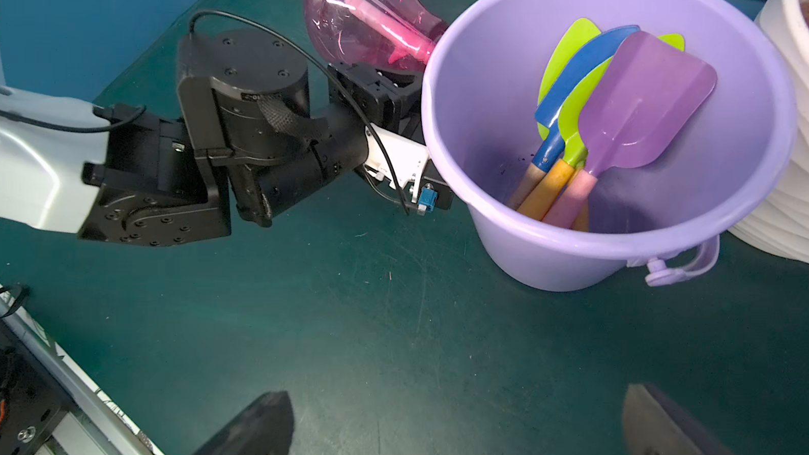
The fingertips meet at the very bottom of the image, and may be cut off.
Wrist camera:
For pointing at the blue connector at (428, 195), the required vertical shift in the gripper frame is down.
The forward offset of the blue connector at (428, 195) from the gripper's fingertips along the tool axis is 21.1 cm.
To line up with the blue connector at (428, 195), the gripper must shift left.
